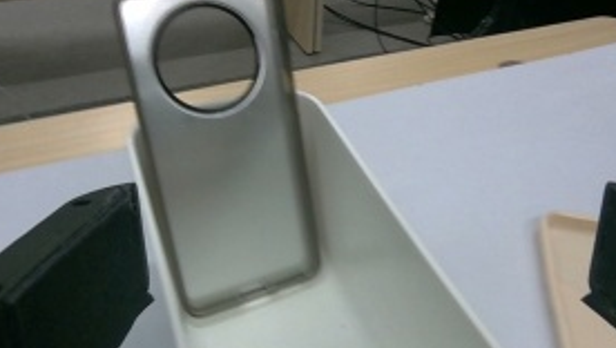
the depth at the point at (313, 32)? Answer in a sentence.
The distance between the lens and the point at (313, 32) is 182.4 centimetres.

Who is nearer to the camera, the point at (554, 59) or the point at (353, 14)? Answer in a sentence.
Of the point at (554, 59) and the point at (353, 14), the lower depth value goes to the point at (554, 59).

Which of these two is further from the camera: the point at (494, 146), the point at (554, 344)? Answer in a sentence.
Of the point at (494, 146) and the point at (554, 344), the one farther from the camera is the point at (494, 146).

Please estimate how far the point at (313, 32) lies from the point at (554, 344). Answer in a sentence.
Measured in 3D, the distance from the point at (313, 32) to the point at (554, 344) is 169.1 centimetres.

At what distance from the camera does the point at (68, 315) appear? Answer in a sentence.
The point at (68, 315) is at a depth of 7.0 centimetres.

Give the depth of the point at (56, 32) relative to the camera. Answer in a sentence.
The point at (56, 32) is at a depth of 201.7 centimetres.

